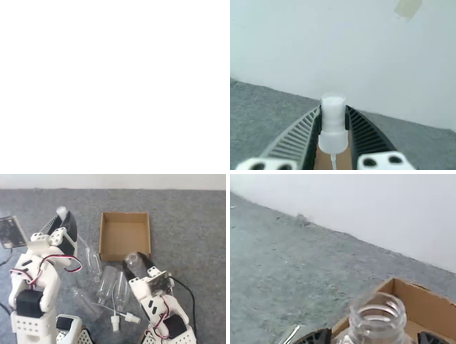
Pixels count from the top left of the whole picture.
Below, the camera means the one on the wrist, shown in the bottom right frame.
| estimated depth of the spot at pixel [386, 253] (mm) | 563 |
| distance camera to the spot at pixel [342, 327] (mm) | 289 |
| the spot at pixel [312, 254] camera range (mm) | 541 |
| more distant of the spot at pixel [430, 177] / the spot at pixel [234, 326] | spot at pixel [430, 177] |
